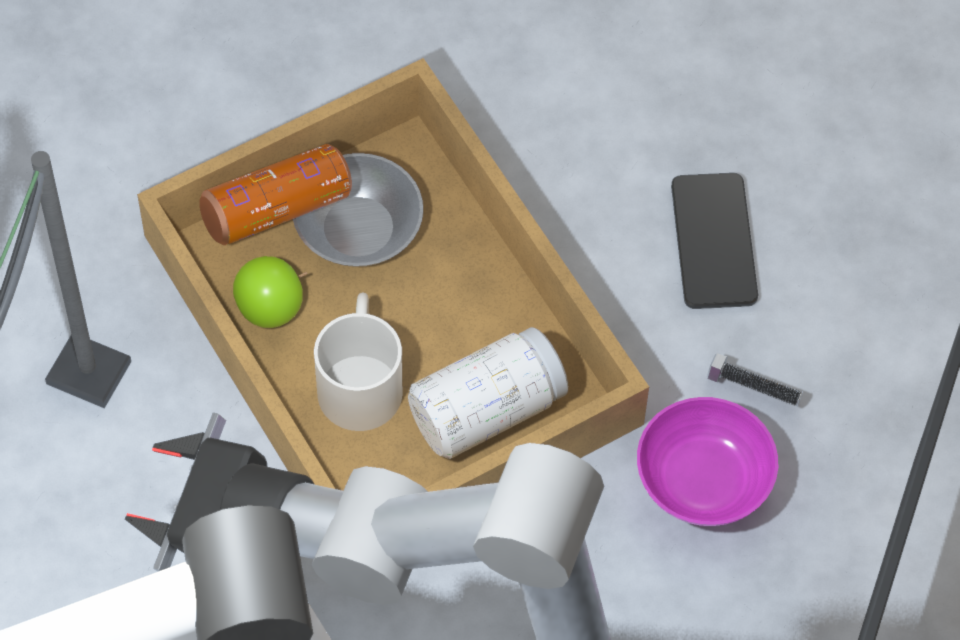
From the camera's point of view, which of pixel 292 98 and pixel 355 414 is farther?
pixel 292 98

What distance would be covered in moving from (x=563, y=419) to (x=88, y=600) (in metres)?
0.69

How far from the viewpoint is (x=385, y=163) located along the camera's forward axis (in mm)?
2674

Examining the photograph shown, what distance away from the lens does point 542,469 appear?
2032 mm

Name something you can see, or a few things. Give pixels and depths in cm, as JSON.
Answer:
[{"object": "bolt", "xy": [751, 380], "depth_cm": 259.0}, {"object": "bowl", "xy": [707, 461], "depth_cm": 256.6}]

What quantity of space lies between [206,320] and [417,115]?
312 mm

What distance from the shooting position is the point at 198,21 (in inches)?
109.94

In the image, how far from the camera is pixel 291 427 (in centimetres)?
249.8

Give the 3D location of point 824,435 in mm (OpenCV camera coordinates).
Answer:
(310, 104, 2585)

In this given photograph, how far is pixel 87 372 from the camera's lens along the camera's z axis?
258.6 centimetres

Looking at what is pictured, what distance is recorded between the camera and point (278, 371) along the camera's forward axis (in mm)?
2605

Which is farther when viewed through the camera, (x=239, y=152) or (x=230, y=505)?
(x=239, y=152)

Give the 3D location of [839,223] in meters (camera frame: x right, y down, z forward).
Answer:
(0.337, -0.091, 2.692)

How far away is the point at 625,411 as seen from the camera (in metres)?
2.54

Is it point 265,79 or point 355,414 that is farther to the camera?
point 265,79

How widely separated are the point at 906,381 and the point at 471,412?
1.341 ft

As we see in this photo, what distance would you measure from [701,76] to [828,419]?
15.10 inches

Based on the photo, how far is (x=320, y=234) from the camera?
2667mm
